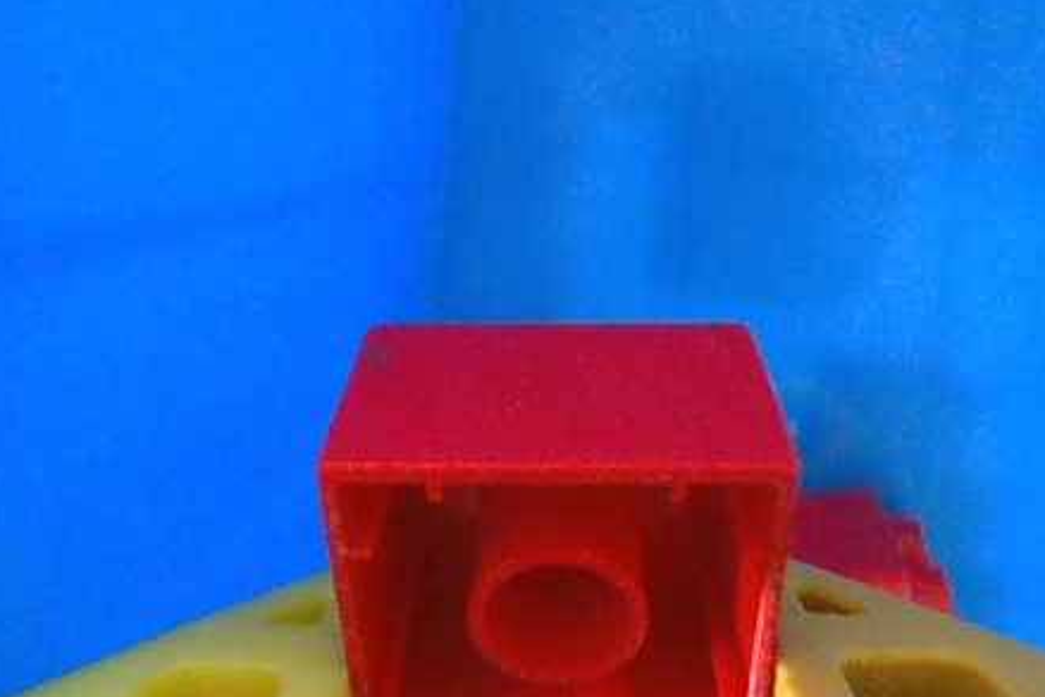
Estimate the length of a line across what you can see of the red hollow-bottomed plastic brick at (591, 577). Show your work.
Physical size ≈ 3.0 cm
Edges: (335, 577), (781, 577)
Size in the image = 781 - 335 = 446 px
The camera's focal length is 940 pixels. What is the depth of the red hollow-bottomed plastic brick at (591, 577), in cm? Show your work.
Depth = focal length * physical size / size in the image = 940 * 3.0 / 446 = 6.3 cm
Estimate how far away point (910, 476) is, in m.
0.155
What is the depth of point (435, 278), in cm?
16.5
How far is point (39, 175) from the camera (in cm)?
8.0
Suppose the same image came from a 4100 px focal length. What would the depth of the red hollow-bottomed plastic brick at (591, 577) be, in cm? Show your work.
Depth = focal length * physical size / size in the image = 4100 * 3.0 / 446 = 27.6 cm
